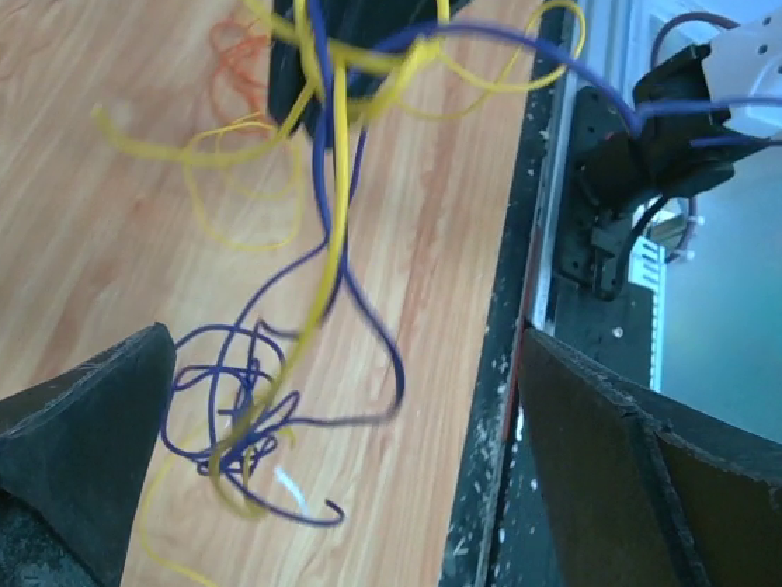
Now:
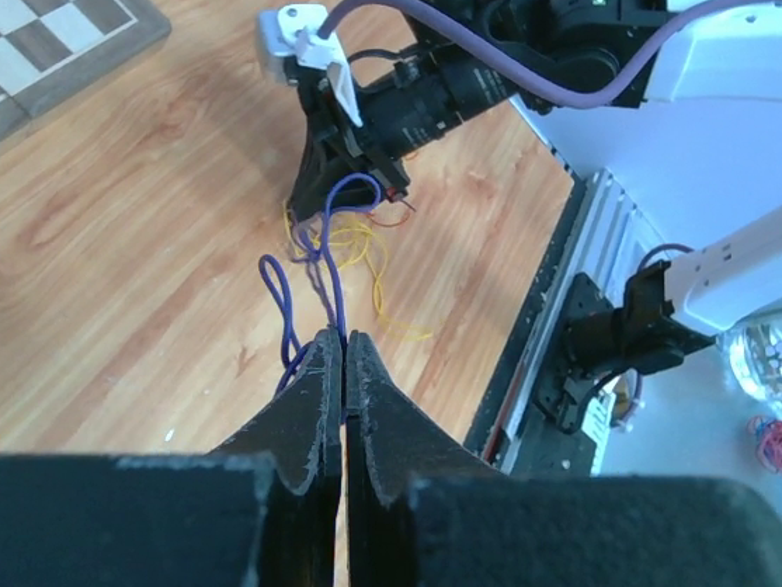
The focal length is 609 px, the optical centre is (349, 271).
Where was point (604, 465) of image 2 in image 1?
[668, 312]
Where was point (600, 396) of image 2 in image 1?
[646, 230]
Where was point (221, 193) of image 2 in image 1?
[72, 186]
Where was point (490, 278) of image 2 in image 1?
[464, 145]
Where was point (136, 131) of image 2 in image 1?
out of view
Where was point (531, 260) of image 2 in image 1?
[514, 98]
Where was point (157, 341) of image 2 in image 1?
hidden
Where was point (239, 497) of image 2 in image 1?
on the gripper
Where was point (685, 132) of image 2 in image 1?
out of view
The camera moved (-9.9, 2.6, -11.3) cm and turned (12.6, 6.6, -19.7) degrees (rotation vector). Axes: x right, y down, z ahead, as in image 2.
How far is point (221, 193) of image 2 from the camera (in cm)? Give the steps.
In image 1: (72, 186)
Lens distortion: small
With the camera's turn undone = (72, 186) rotated by (-12.6, -6.6, 19.7) degrees = (16, 213)
Disparity in x = 16 − 221 = -205 px
Pixels from centre = 16 − 349 = -333 px
Depth = (focal length × move right − pixels from centre × move ahead) ÷ disparity = (609 × (-9.9) − (-333) × (-11.3)) ÷ (-205) = (-6029.1 − 3762.9) ÷ (-205) = -9792 ÷ (-205) = 47.8 cm
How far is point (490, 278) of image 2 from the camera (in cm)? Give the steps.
In image 1: (464, 145)
Lens distortion: small
With the camera's turn undone = (464, 145) rotated by (-12.6, -6.6, 19.7) degrees = (404, 312)
Disparity in x = 404 − 490 = -86 px
Pixels from centre = 404 − 349 = 55 px
Depth = (focal length × move right − pixels from centre × move ahead) ÷ disparity = (609 × (-9.9) − 55 × (-11.3)) ÷ (-86) = (-6029.1 − (-621.5)) ÷ (-86) = -5407.6 ÷ (-86) = 62.9 cm
